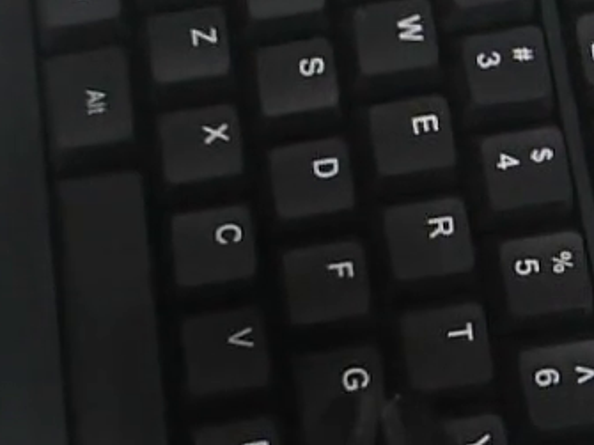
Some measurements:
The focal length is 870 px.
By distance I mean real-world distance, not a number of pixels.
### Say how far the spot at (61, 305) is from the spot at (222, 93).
48 mm

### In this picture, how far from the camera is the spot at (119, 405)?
153 mm

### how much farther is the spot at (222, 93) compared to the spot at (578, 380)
22 mm

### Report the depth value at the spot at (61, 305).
160 mm

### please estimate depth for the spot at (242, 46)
165 mm

